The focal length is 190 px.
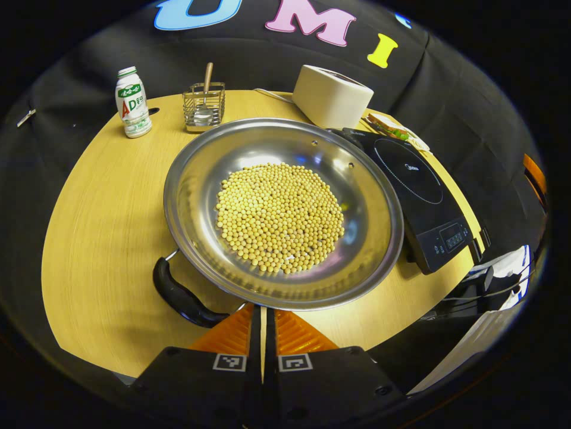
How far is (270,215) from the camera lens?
0.225m

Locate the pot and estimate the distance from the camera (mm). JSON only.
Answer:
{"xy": [282, 211], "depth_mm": 232}

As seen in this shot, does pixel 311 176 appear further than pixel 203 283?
Yes

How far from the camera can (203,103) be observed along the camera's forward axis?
279 millimetres

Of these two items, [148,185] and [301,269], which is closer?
[301,269]

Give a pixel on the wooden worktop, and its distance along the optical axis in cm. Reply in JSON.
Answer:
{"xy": [109, 238], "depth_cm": 16.9}

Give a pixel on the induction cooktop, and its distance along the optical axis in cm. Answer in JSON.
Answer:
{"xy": [418, 196], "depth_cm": 28.5}

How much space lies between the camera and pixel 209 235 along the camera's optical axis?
18.3cm

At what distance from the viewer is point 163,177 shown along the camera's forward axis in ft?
0.820

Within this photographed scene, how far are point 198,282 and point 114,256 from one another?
0.399 feet

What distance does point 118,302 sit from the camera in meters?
0.132

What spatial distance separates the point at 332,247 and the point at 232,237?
0.381ft

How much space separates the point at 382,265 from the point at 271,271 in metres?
0.114

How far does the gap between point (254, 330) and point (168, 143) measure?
14.81 inches

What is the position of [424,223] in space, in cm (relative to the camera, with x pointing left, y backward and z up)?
(-23.1, -25.1, -1.4)

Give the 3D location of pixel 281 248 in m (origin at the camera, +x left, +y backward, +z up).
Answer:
(0.004, -0.206, -0.042)

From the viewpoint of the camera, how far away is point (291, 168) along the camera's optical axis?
26.8 cm

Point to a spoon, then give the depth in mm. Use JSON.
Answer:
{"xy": [203, 110], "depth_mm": 292}

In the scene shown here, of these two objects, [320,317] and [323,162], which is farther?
[323,162]

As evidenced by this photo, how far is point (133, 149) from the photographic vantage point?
0.265m

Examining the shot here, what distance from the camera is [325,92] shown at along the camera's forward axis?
343 mm

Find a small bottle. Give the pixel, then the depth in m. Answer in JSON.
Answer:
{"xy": [132, 102], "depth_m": 0.213}

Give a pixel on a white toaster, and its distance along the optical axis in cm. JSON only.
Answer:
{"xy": [331, 95], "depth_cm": 33.7}
